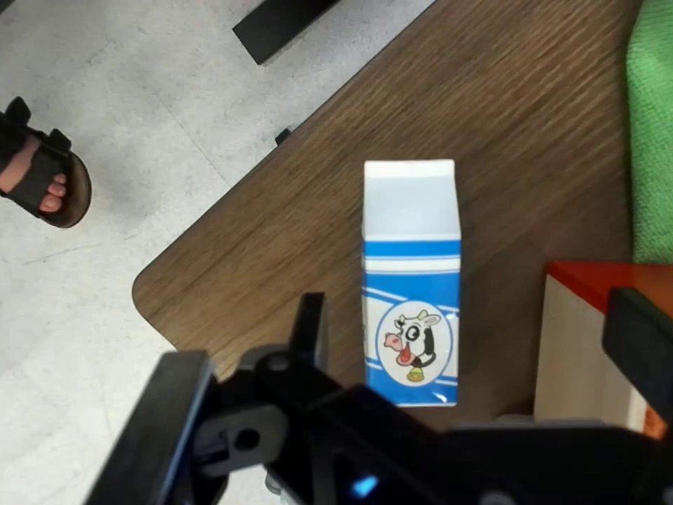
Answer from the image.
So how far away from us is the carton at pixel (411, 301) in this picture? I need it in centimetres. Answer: About 20.4cm
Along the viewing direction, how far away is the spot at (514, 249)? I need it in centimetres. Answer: About 24.4cm
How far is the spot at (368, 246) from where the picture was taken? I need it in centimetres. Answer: About 20.2cm
